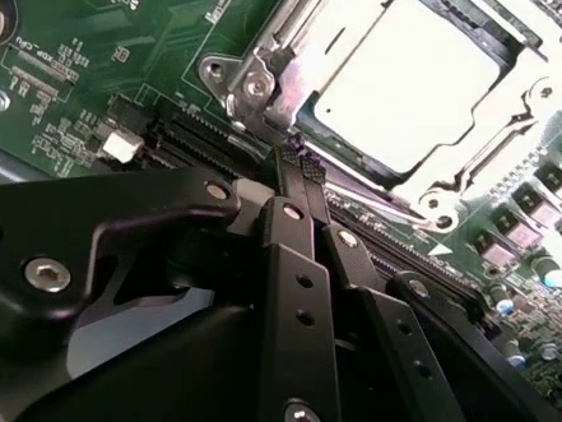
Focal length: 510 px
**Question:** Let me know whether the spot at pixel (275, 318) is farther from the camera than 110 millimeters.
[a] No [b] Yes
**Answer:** [a] No

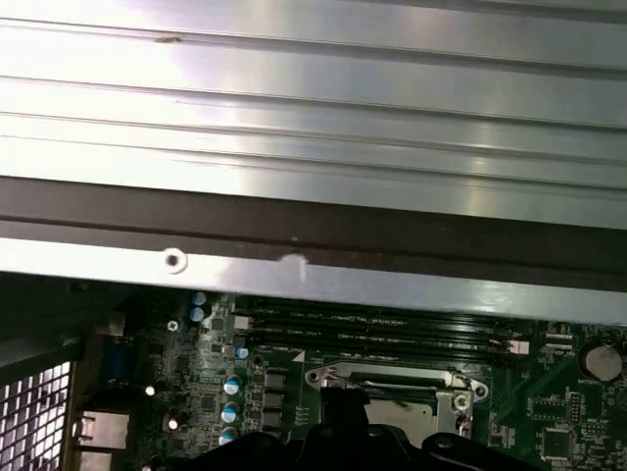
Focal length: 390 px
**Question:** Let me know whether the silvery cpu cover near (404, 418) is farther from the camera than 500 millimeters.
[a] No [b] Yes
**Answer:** [a] No

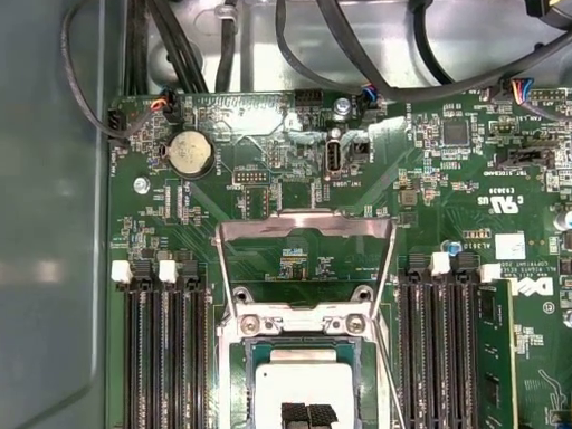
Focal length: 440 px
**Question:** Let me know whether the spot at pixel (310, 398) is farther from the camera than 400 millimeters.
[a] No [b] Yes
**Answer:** [a] No

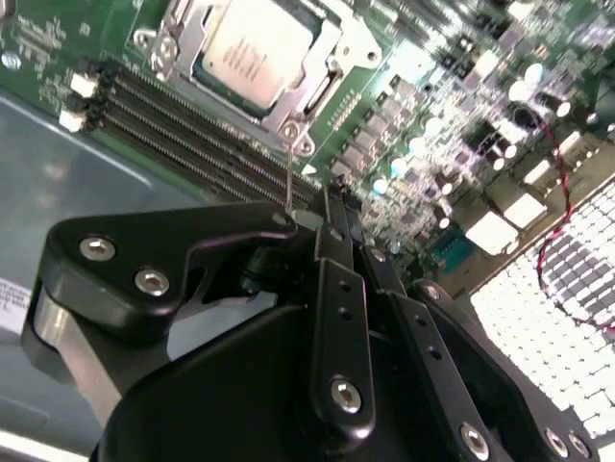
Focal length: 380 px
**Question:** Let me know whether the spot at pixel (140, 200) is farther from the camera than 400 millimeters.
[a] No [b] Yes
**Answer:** [a] No

